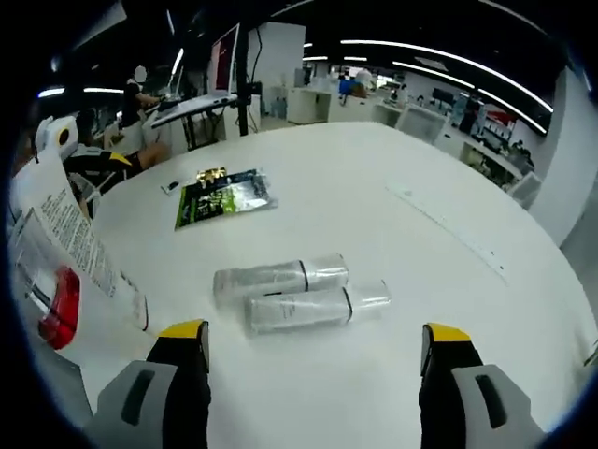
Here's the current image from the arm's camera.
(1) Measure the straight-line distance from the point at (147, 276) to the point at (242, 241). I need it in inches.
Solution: ~5.3 inches
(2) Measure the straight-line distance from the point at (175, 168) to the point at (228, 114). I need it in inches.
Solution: ~62.2 inches
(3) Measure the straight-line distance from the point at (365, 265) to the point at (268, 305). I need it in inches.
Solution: ~4.8 inches
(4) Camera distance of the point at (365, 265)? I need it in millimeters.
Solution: ~218 millimeters
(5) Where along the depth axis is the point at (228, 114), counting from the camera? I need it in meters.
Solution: ~1.521 meters
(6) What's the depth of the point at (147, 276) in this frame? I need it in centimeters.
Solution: ~17.6 centimeters
